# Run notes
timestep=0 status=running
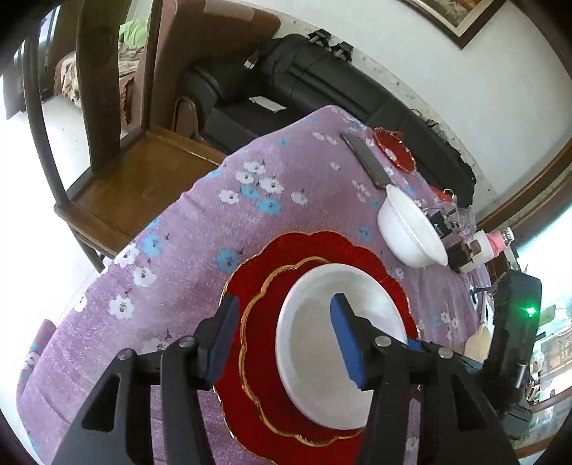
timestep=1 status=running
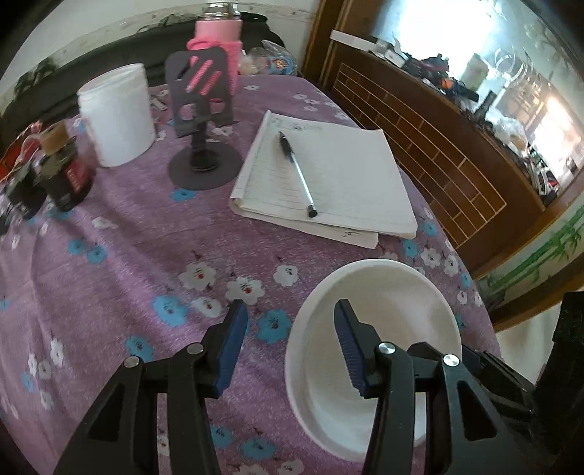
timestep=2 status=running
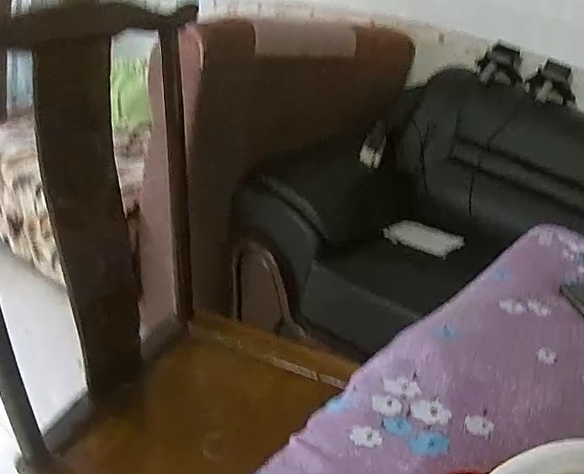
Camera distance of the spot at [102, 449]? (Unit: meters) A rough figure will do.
0.62 m

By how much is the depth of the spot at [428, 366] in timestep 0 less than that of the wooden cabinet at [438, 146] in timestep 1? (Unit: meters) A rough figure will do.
0.54 m

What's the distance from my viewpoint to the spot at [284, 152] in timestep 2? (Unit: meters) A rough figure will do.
1.49 m

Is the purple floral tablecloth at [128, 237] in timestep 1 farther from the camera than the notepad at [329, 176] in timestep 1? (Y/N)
N

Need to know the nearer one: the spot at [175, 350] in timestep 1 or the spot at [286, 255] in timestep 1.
the spot at [175, 350] in timestep 1

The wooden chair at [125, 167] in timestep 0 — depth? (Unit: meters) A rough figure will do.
0.46 m

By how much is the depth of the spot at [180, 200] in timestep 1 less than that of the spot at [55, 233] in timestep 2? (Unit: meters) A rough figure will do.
0.42 m

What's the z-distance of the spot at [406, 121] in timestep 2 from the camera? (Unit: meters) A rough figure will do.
1.66 m

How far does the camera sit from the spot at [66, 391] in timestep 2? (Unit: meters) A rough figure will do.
1.36 m

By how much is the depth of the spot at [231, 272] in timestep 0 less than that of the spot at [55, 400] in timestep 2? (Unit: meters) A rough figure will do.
1.16 m

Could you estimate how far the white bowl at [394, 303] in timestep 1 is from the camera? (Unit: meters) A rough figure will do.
0.15 m

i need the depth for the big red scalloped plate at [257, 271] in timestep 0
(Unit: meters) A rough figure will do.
0.15 m

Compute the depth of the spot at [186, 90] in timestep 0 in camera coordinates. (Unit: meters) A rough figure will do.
0.90 m

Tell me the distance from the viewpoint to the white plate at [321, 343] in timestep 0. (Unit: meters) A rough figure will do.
0.16 m

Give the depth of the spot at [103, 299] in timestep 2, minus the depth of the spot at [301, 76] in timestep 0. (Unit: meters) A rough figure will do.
-0.45 m

